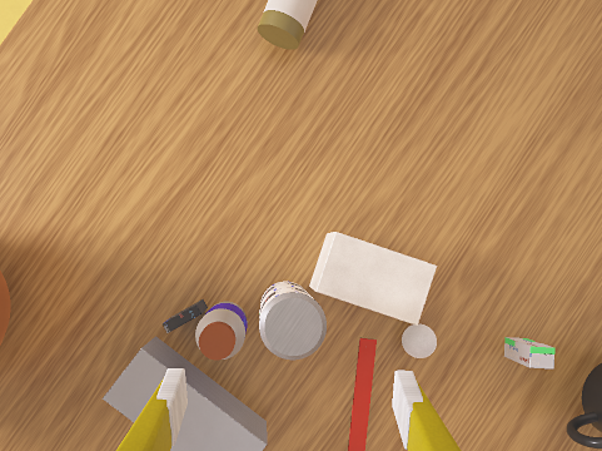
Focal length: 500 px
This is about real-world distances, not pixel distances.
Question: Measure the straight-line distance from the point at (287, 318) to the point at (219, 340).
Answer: 6.5 cm

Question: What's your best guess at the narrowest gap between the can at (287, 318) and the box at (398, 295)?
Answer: 0.6 cm

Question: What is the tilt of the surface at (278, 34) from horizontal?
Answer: 89°

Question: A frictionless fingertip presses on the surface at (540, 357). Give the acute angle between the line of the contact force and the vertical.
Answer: 0°

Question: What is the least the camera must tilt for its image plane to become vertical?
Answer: 85°

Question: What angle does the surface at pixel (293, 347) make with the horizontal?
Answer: 0°

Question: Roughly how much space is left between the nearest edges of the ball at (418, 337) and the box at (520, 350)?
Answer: 7.9 cm

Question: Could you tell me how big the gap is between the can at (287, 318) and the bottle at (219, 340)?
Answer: 1.5 cm

